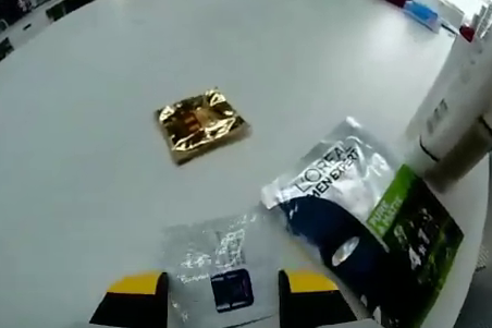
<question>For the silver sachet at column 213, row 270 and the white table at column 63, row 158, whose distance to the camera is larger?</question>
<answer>The white table.</answer>
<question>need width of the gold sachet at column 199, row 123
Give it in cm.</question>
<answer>6 centimeters.</answer>
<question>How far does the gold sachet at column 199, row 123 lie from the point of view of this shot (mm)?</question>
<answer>184 millimeters.</answer>
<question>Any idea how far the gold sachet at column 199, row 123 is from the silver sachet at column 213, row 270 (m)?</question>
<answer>0.11 meters.</answer>
